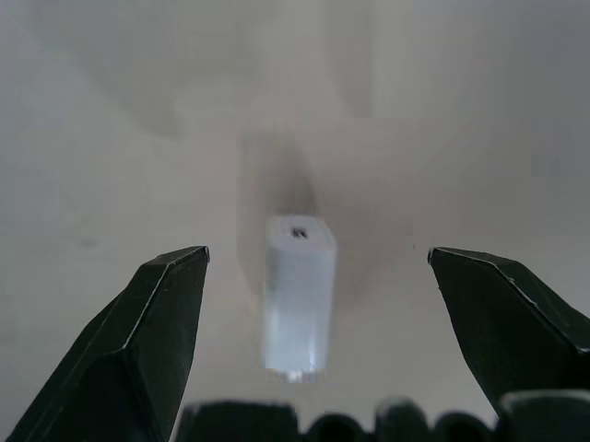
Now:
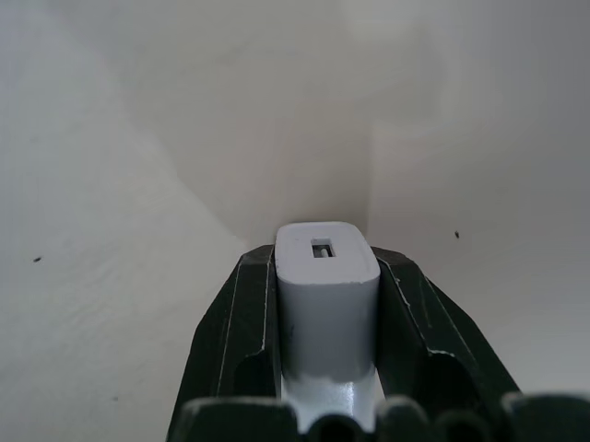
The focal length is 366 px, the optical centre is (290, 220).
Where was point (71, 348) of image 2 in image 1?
hidden
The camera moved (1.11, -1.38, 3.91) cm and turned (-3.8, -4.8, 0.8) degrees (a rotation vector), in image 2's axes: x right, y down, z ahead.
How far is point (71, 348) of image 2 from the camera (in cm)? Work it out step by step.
Same point in image 1: hidden, so can't triangulate
Depth ≈ 12.4 cm
